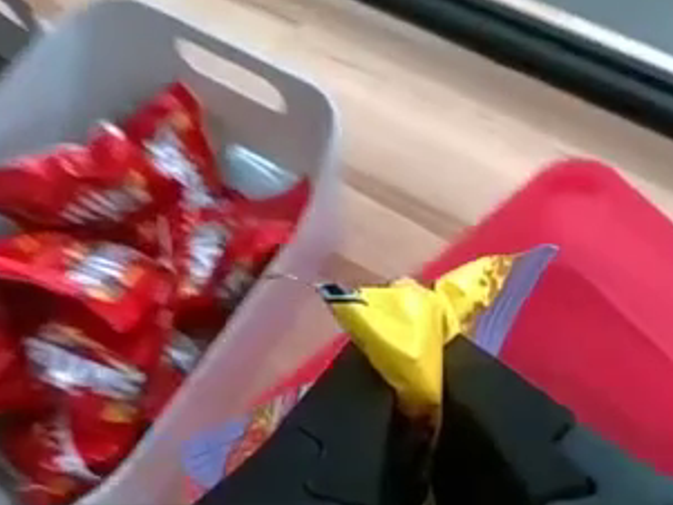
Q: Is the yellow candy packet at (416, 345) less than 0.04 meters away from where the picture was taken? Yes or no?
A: No.
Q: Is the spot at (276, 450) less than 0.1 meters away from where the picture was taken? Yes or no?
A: Yes.
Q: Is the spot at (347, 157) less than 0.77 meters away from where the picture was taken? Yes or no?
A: Yes.
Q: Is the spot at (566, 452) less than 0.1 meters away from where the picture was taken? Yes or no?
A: Yes.
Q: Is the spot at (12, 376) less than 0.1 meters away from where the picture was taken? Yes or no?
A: No.
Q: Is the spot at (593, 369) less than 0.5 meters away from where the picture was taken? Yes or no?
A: Yes.
